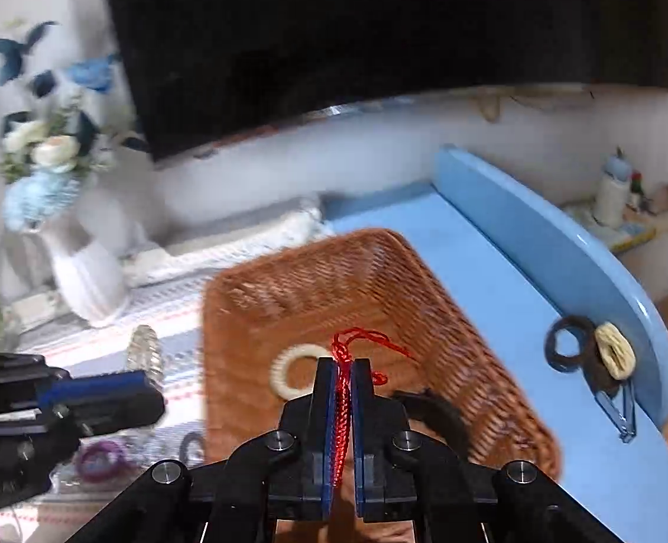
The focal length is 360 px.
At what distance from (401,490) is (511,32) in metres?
0.498

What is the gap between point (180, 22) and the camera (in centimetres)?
28.6

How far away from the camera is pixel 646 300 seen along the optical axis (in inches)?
8.19

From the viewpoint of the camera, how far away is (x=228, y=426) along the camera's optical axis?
8.49 inches

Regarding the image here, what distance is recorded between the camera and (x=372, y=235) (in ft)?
1.165

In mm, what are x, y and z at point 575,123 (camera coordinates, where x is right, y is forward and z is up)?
(461, 548, 286)

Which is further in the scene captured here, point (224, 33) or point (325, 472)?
point (224, 33)

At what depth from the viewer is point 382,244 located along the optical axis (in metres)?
0.354

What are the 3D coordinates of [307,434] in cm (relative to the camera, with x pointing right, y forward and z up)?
(-0.7, 8.6, -4.1)

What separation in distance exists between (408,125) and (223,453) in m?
0.488

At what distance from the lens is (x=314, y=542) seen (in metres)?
0.184

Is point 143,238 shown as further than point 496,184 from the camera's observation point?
Yes

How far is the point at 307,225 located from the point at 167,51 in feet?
0.924

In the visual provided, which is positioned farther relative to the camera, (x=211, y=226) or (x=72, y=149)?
(x=211, y=226)

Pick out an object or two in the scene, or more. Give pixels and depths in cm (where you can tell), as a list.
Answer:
- white vase [82, 277]: 37.7 cm
- clear clip [620, 420]
- red cord bracelet [342, 431]
- blue bench [560, 342]: 27.8 cm

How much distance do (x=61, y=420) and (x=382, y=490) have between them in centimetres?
12.2

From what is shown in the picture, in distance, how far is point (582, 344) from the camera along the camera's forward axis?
262mm

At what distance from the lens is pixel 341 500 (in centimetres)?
20.3
